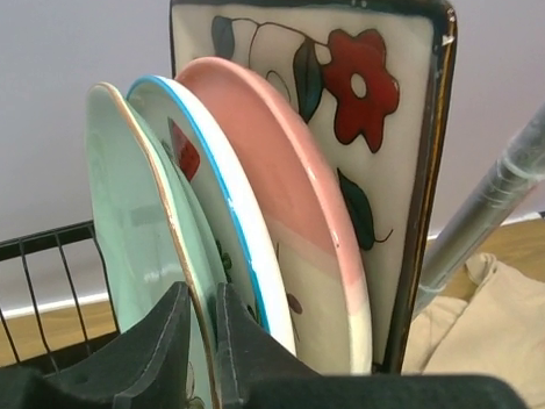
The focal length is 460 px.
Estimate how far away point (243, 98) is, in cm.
17.2
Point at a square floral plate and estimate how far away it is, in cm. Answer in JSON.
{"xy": [359, 80], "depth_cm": 14.4}
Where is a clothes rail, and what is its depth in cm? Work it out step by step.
Position in the image: (516, 173)
Edge pixels: (490, 171), (522, 198)
Size in the image = sqrt((522 - 490)**2 + (198 - 171)**2) = 42 px
Real size ~ 1.9 cm
Depth = focal length * real size / size in the image = 460 * 1.9 / 42 = 20.8 cm
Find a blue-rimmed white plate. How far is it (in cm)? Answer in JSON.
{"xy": [196, 167], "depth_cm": 17.2}
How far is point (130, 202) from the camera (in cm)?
23.6
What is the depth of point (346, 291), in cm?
14.3
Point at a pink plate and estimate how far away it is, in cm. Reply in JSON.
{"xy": [289, 185], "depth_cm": 15.4}
